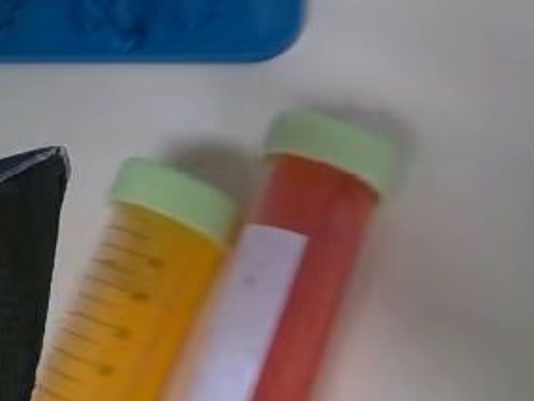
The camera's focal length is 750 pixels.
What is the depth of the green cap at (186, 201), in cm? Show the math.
Real size ≈ 3.3 cm
Edges: (117, 175), (234, 220)
Size in the image = √((234 − 117)² + (220 − 175)²) = 125 px
Distance = focal length × real size ÷ size in the image = 750 × 3.3 ÷ 125 = 19.8 cm
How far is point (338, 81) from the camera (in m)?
0.22
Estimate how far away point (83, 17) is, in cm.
23.9
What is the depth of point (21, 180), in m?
0.09
